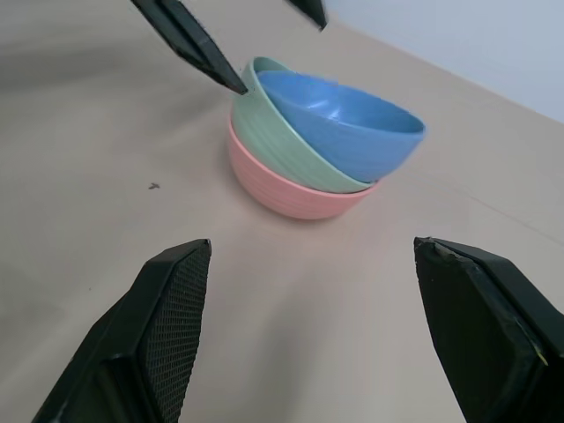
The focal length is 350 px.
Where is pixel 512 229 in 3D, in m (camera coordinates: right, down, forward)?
(0.248, 0.019, 0.363)

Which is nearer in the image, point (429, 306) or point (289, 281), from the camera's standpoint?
point (429, 306)

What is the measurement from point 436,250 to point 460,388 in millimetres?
31

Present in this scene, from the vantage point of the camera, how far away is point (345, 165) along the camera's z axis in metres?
0.23

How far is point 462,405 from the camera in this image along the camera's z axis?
0.07 m

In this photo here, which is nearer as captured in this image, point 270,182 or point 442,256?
point 442,256

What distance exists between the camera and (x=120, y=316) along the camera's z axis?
6.2 cm

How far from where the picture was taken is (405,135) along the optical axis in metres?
0.22

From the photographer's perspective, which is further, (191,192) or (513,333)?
(191,192)

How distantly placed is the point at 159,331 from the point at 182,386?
20 mm

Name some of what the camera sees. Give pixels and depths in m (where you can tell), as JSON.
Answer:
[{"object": "smooth sky-blue bowl", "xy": [353, 118]}, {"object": "salmon-pink bowl", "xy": [282, 189], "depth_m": 0.243}, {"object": "mint-green bowl", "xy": [282, 145], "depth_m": 0.225}]

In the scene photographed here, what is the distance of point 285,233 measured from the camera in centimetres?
27.2

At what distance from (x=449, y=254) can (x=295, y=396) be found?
14.6 cm

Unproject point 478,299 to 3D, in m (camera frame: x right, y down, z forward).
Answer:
(0.040, 0.017, 0.068)

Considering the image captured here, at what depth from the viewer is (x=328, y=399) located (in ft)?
0.63

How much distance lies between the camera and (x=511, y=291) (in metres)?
0.07

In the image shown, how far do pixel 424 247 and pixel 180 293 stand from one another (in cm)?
6.4

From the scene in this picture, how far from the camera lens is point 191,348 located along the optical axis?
0.272 feet
